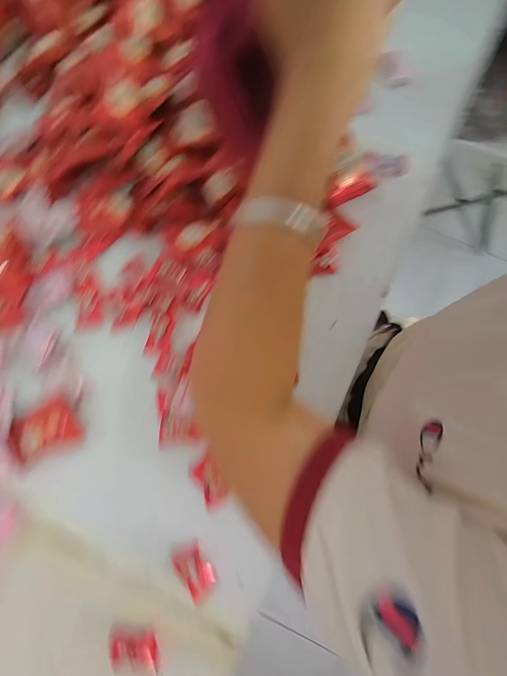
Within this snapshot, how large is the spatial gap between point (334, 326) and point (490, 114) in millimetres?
694

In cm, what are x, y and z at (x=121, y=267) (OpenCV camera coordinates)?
(-14.4, -7.7, 34.7)

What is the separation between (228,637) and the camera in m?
0.298

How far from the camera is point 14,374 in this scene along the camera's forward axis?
0.321 m

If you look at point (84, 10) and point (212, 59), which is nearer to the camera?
point (212, 59)

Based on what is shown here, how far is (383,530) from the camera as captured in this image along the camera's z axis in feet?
0.458

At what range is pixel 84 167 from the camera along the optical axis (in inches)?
13.56

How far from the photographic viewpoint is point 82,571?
301 millimetres

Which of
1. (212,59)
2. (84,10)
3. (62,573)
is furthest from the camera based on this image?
(84,10)

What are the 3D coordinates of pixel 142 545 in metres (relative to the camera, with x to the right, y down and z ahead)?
(-0.108, 0.200, 0.314)

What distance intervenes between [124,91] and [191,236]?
165 millimetres

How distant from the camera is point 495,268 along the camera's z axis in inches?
43.72

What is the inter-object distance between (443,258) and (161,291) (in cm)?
104.0

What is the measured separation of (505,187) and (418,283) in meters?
0.309

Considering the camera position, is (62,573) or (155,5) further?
(155,5)

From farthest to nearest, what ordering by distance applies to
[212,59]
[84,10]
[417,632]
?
1. [84,10]
2. [212,59]
3. [417,632]

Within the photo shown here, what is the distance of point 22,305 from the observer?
33.0 cm

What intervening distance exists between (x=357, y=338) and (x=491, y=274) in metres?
1.039

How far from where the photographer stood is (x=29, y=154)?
1.154 ft

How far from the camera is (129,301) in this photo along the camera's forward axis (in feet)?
1.131

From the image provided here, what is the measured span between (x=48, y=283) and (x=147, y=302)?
0.107 m

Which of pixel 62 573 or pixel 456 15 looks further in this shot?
pixel 456 15

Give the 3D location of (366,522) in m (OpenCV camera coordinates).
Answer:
(0.049, 0.080, 0.143)
